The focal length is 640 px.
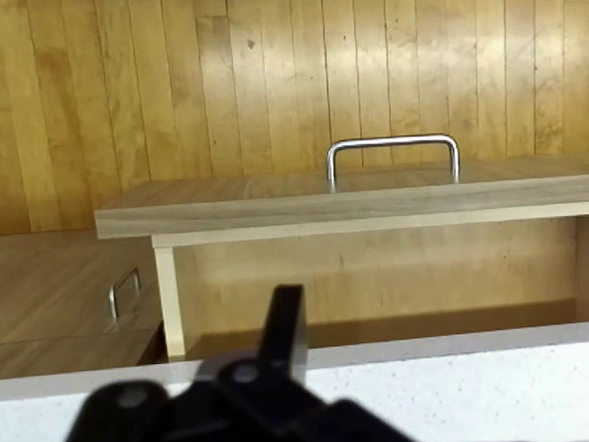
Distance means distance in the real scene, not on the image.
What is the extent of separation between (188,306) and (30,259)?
20.90 inches

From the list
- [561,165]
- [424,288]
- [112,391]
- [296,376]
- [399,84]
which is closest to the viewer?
[112,391]

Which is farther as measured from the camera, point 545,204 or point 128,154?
point 128,154

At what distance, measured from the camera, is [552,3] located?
1.199 metres

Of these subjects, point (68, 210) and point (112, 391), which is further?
point (68, 210)

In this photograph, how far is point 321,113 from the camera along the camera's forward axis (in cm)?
122.3

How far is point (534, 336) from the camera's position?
1.445 feet

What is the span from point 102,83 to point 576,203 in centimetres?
96.7

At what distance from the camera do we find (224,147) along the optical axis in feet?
4.027

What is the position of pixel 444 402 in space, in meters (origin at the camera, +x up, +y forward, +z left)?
(-0.124, 0.427, -0.102)

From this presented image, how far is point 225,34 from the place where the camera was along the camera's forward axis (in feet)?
3.929

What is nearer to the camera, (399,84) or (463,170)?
(463,170)

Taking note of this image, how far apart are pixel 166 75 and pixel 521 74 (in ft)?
2.203

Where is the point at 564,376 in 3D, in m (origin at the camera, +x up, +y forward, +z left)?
(-0.108, 0.425, -0.186)

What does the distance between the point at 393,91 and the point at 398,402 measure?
0.884 m

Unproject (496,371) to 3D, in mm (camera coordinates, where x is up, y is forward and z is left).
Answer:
(-102, 423, -137)

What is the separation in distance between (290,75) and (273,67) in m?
0.036

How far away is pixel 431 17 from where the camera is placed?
3.933 ft

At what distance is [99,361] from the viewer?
1.794 ft

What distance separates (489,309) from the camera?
565 mm

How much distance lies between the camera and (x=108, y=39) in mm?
1197

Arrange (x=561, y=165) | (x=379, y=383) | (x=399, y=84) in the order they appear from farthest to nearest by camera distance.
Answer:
(x=399, y=84)
(x=561, y=165)
(x=379, y=383)

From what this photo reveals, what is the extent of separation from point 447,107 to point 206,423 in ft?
3.880
